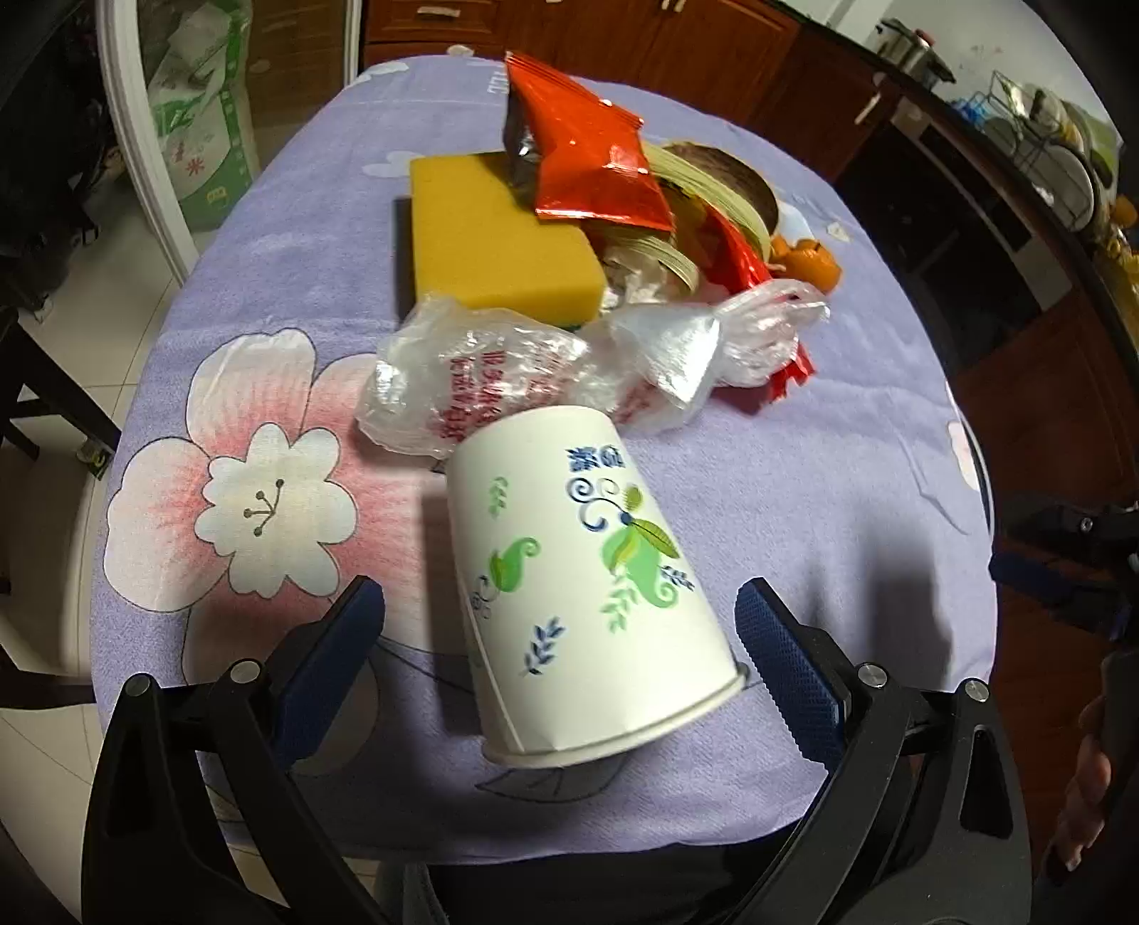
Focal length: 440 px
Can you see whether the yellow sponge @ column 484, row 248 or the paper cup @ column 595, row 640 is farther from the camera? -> the yellow sponge
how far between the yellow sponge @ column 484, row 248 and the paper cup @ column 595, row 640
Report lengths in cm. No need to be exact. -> about 14 cm
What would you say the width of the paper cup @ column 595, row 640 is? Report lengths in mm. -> about 55 mm
